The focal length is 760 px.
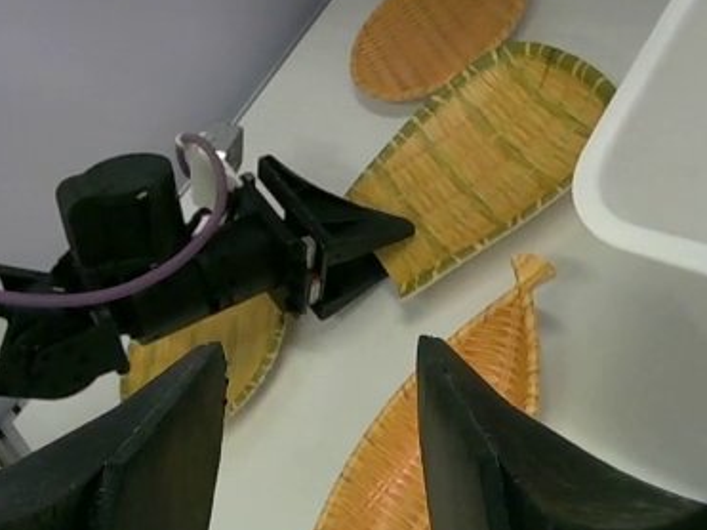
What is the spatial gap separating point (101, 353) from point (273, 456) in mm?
152

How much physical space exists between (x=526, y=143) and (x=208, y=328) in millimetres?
304

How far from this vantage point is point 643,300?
17.84 inches

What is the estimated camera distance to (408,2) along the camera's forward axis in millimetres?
742

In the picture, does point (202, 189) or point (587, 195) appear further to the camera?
point (202, 189)

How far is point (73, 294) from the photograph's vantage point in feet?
1.470

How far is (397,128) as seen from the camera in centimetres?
67.0

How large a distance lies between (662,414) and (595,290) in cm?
9.2

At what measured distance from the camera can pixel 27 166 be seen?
771mm

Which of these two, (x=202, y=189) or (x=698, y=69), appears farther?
(x=202, y=189)

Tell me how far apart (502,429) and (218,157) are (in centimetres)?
46.9

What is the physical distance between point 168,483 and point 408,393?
378mm

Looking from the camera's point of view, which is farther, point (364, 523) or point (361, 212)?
point (361, 212)

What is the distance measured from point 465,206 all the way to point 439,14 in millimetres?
253

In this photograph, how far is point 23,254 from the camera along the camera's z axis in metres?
0.794

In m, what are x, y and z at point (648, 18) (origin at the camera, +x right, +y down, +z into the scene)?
(0.227, -0.190, 0.576)

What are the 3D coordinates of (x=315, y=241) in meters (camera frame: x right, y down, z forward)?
(-0.026, -0.017, 0.519)

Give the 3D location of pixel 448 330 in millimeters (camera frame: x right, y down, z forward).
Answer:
(65, 45, 520)

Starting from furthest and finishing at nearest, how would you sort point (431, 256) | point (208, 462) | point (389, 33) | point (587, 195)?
1. point (389, 33)
2. point (431, 256)
3. point (587, 195)
4. point (208, 462)

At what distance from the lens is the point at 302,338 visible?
1.947ft

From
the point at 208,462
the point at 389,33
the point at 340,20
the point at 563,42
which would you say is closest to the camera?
the point at 208,462

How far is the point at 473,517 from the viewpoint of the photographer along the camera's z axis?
89 millimetres

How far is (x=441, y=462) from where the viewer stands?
0.385 feet
